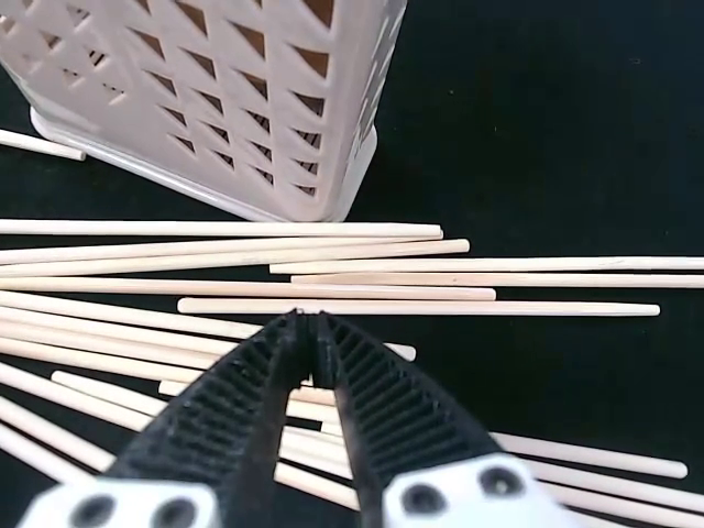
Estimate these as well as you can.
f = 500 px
Need depth of the scattered wooden chopsticks at 331,288 from the camera. 196 mm
The spot at 289,486 vs the spot at 482,44: is the first one nearer the camera? Write 1 for yes and 0 for no. 1
Please compare the spot at 68,333 and the spot at 620,99 and say which is nearer to the camera. The spot at 68,333
What's the distance to the spot at 487,337 from the camera position? 196 mm
Between the spot at 68,333 and the scattered wooden chopsticks at 331,288, what's the distance? 98 mm
i need the depth for the spot at 222,173 189 mm
